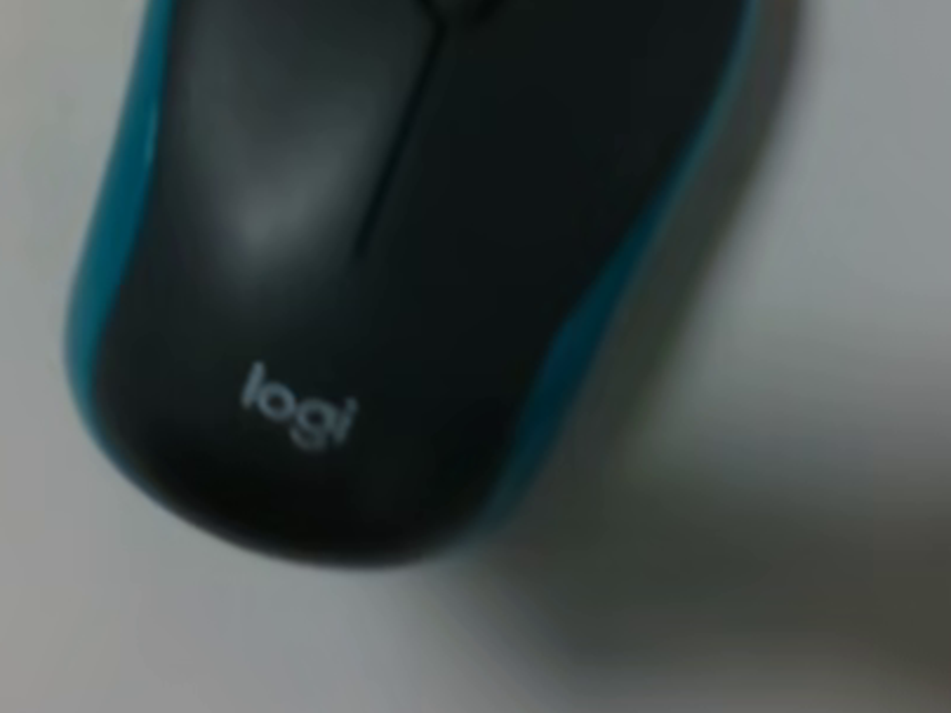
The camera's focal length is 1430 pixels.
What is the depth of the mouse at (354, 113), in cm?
13.3
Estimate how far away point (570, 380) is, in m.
0.14
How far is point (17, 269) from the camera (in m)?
0.18
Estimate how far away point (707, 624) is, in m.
0.18
